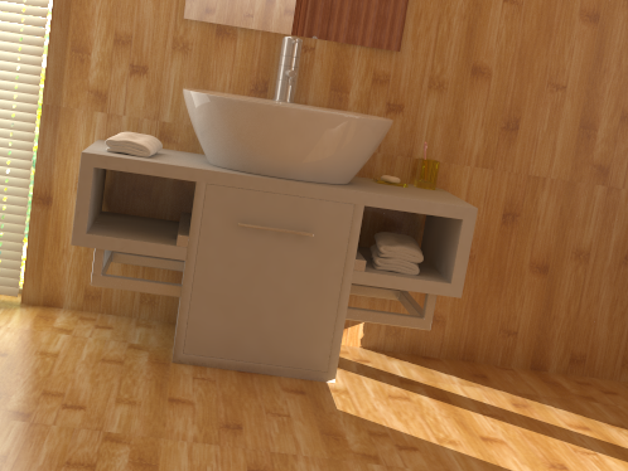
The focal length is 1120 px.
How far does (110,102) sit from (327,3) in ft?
2.49

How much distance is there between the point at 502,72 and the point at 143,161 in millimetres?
1264

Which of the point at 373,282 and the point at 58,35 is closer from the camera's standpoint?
the point at 373,282

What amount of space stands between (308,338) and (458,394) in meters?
0.50

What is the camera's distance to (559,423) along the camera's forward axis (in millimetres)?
3231

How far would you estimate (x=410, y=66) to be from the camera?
366 cm

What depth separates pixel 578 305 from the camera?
3.84 meters

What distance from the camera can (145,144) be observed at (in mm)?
3242

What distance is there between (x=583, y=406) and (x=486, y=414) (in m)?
0.44

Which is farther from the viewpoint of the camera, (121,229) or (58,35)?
(58,35)

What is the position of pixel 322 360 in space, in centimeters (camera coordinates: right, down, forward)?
(2, 37, 327)

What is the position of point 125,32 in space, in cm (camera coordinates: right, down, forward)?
(-60, -64, 355)

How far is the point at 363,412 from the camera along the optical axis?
119 inches

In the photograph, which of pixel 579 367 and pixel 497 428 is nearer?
pixel 497 428

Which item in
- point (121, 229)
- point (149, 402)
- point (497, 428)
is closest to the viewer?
point (149, 402)

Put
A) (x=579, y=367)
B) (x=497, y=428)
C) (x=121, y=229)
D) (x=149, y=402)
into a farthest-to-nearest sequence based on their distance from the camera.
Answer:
(x=579, y=367)
(x=121, y=229)
(x=497, y=428)
(x=149, y=402)

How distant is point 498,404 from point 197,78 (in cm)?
139

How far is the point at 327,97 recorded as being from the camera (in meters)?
3.65

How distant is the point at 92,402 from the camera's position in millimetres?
2747

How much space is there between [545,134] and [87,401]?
1.81 meters

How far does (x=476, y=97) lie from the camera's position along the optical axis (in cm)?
369

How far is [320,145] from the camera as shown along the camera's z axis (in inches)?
125

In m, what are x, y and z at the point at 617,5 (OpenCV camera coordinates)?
(0.97, -0.74, 3.69)
